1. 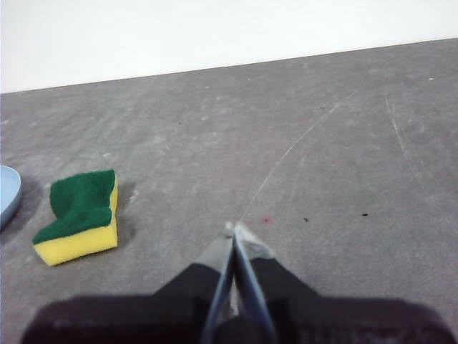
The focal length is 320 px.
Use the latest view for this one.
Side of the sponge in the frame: left.
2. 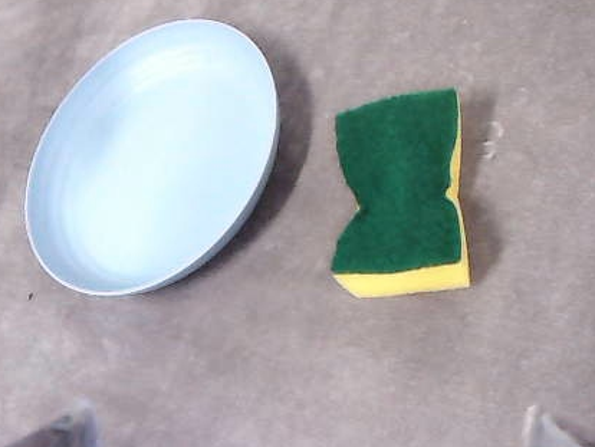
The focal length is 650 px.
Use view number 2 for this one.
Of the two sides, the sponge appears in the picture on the right.
